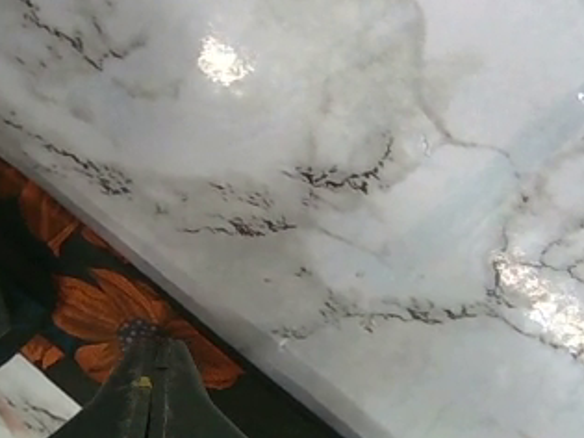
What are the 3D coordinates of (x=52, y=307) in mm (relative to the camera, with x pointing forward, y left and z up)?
(160, 54, -20)

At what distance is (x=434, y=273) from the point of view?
0.498 feet

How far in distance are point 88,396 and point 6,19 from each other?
9.0cm

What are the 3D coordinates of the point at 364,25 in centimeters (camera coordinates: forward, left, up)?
(13.5, -1.2, 3.4)

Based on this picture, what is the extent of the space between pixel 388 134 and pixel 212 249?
0.04 meters

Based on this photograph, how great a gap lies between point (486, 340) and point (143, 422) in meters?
0.08

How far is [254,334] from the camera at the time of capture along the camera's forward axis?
16.5cm

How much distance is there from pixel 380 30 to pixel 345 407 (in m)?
0.08

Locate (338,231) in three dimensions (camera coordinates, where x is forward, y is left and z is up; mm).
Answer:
(151, -9, -3)

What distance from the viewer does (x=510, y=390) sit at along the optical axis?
0.525 ft

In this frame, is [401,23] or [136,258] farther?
[136,258]

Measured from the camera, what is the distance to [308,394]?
6.66 inches

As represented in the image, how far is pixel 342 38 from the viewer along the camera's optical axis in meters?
0.14

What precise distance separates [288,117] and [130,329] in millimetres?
58

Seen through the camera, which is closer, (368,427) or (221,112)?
(221,112)

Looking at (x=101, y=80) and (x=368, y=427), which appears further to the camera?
(x=368, y=427)

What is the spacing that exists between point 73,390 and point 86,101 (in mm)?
73

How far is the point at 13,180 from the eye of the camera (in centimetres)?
15.3

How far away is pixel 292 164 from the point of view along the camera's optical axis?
0.482 feet

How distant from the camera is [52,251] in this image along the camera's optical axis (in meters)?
0.16

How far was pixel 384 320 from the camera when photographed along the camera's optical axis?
15.8cm
